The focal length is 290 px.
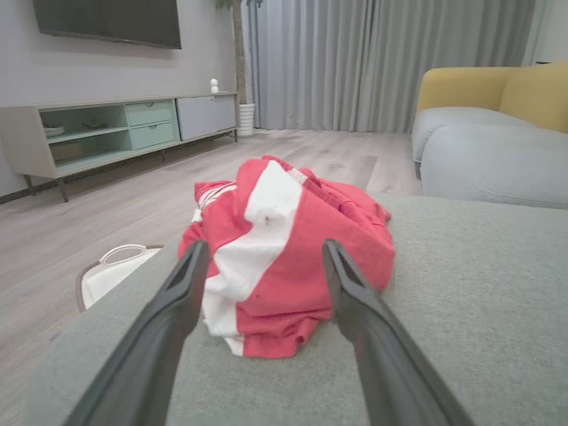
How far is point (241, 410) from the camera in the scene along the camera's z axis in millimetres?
175

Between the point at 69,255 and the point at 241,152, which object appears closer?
the point at 69,255

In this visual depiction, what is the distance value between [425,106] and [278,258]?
2.950 meters

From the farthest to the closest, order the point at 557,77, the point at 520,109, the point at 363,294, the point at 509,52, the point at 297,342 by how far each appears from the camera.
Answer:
the point at 509,52 > the point at 520,109 > the point at 557,77 > the point at 297,342 > the point at 363,294

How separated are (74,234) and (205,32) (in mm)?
2593

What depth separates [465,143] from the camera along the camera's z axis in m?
1.043

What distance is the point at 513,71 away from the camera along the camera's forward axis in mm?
2320

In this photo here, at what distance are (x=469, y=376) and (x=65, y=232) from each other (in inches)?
57.58

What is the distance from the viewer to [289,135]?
346.9cm

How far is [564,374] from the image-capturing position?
0.184 meters

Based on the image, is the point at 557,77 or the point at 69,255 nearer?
the point at 69,255

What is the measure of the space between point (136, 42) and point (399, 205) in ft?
7.853

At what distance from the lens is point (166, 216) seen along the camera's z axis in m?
1.333

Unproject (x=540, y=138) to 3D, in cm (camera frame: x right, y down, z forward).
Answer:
(88.8, -25.9, 103.8)

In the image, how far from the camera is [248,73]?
3917 millimetres

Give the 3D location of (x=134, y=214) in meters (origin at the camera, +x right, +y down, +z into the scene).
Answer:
(-0.730, 0.007, 1.360)

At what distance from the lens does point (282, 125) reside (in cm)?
399.7

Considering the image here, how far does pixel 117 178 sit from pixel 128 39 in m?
1.001

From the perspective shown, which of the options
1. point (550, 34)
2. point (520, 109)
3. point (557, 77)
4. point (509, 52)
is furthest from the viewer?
point (509, 52)

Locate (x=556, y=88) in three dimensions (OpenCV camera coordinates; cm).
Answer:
(142.3, -65.2, 155.9)

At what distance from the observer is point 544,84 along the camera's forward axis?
1.699 metres

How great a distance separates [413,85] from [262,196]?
374.0 centimetres

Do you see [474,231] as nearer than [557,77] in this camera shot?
Yes
